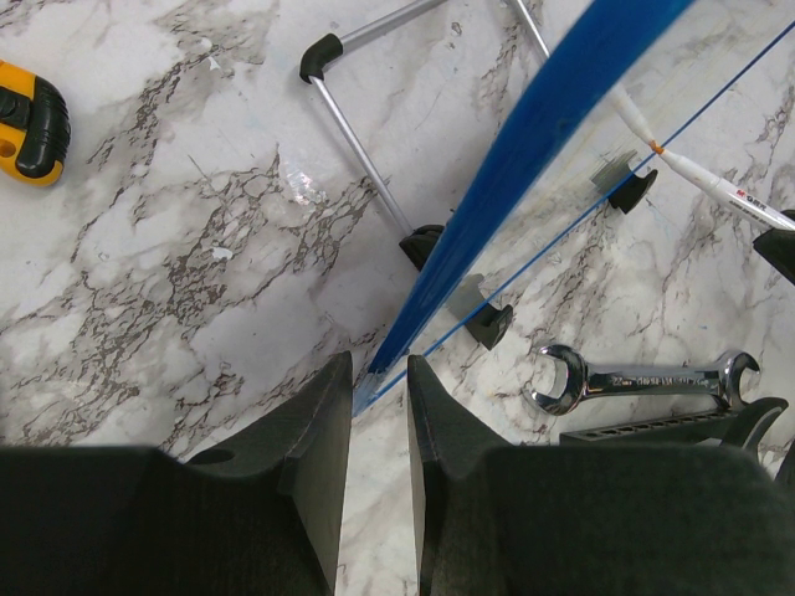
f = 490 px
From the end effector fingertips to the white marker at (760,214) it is 20.3 centimetres.
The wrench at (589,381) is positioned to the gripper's right.
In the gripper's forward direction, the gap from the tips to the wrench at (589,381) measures 7.2 centimetres.
